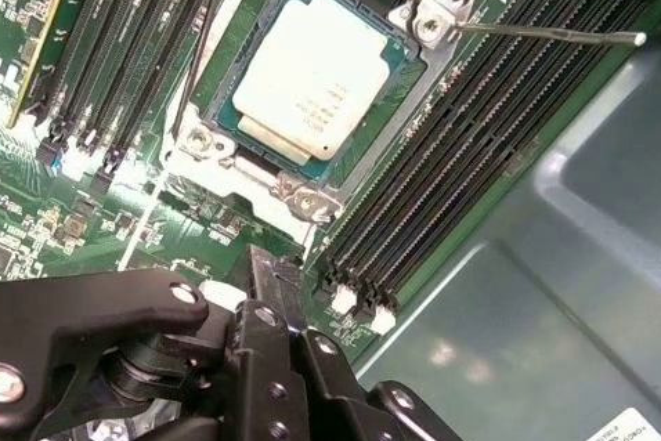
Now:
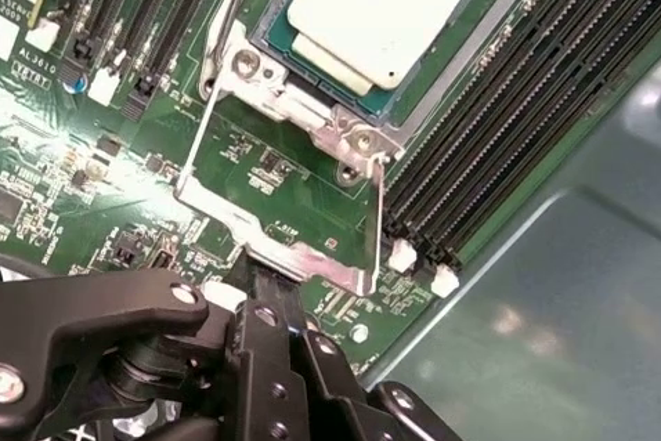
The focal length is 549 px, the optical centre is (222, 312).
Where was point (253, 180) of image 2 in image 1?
[212, 233]
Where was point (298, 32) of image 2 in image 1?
[242, 114]
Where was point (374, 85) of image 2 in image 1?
[312, 156]
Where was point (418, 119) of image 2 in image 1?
[354, 181]
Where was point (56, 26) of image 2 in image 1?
[33, 116]
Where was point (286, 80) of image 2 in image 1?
[236, 153]
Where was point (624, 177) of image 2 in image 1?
[530, 235]
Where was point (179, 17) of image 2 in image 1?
[140, 102]
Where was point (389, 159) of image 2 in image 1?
[329, 217]
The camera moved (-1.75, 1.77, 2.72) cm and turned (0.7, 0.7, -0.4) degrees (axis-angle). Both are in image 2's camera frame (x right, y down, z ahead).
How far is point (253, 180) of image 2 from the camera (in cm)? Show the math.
Same point in image 1: (212, 233)
Lens distortion: small
Corrected for the turn = (212, 233) rotated by (-0.7, -0.7, 0.4) degrees = (206, 240)
Shift in y = 240 - 180 = 60 px
Pixels from centre = 240 - 312 = -72 px
Depth = (focal length * move down - pixels from centre * move ahead) / shift = (549 * 1.77 - (-72) * 2.72) / 60 = (971.73 - (-195.84)) / 60 = 1167.57 / 60 = 19.5 cm
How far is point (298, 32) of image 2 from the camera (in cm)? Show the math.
Same point in image 1: (242, 114)
Lens distortion: small
Corrected for the turn = (242, 114) rotated by (-0.7, -0.7, 0.4) degrees = (237, 122)
Shift in y = 122 - 32 = 90 px
Pixels from centre = 122 - 312 = -190 px
Depth = (focal length * move down - pixels from centre * move ahead) / shift = (549 * 1.77 - (-190) * 2.72) / 90 = (971.73 - (-516.8)) / 90 = 1488.53 / 90 = 16.5 cm
